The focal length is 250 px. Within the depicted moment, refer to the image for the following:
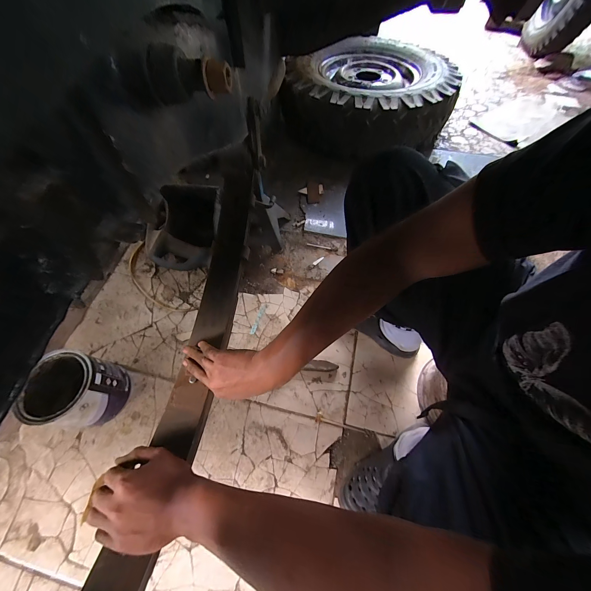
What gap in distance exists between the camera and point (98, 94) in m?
0.187

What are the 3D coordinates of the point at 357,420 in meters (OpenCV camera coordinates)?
(0.152, 0.305, 0.619)

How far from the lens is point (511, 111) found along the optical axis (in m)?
1.049

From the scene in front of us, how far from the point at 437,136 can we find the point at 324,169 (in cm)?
45.1

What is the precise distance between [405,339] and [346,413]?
0.233m

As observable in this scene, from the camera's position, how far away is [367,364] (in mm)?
677

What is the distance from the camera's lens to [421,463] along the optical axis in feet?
1.161

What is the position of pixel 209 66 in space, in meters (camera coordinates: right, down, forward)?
(-0.063, -0.169, 0.187)

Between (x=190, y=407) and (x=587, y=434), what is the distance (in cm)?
46.4

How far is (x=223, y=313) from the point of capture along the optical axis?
0.503 m

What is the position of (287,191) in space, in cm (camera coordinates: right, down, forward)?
(-3.2, -39.7, 96.7)

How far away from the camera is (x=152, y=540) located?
0.964ft

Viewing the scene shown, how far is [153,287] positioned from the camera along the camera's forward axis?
2.539 feet

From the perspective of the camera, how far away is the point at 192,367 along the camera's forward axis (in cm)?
43.5

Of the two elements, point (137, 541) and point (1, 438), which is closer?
point (137, 541)

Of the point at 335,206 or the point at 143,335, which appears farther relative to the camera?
the point at 335,206

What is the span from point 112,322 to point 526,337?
2.915 ft

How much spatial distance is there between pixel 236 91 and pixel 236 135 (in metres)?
0.061

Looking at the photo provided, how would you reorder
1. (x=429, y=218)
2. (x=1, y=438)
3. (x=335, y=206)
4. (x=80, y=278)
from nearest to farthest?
(x=80, y=278) → (x=429, y=218) → (x=1, y=438) → (x=335, y=206)

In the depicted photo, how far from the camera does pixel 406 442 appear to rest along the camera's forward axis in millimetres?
518

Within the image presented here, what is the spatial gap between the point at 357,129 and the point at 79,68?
3.143ft

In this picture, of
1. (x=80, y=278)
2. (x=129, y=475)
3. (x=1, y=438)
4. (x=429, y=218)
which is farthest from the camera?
(x=1, y=438)

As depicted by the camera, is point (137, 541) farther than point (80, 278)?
Yes
